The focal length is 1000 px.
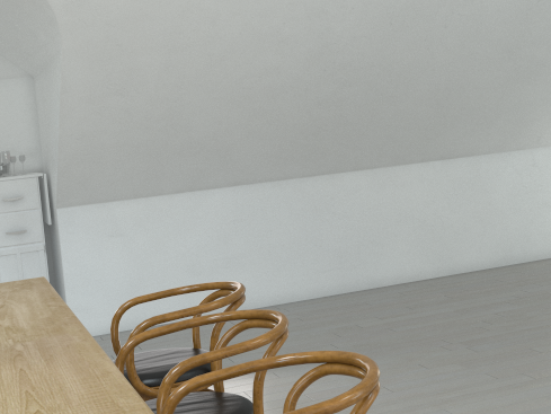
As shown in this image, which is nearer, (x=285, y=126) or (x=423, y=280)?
(x=285, y=126)

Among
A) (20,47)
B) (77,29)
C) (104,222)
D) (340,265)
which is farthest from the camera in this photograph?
(340,265)

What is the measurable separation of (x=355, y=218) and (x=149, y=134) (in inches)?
74.6

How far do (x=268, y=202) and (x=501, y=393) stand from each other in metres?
3.13

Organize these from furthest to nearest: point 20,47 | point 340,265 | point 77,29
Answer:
point 340,265
point 20,47
point 77,29

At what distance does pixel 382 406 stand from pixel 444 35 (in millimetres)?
2818

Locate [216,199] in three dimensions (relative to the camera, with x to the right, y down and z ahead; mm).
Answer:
(-424, -60, 7288)

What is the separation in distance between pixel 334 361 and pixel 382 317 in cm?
402

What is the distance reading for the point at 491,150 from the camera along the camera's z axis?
7.92 metres

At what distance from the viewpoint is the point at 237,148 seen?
272 inches

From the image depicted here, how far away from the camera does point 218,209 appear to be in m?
7.29

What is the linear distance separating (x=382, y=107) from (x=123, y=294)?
7.36 feet

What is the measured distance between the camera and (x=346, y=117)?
6.97 meters

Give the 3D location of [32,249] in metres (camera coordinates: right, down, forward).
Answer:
(-1.70, 0.29, 7.10)

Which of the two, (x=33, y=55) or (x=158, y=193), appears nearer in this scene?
(x=33, y=55)

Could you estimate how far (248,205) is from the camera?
7360 mm

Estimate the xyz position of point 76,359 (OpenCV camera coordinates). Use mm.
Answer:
(-494, 375, 2538)

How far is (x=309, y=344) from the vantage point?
604 centimetres

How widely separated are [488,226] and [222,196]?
2.21 m

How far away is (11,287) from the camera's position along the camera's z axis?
4009mm

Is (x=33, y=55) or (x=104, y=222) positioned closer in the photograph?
(x=33, y=55)

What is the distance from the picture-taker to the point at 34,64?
685 cm

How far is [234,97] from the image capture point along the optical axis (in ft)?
21.1
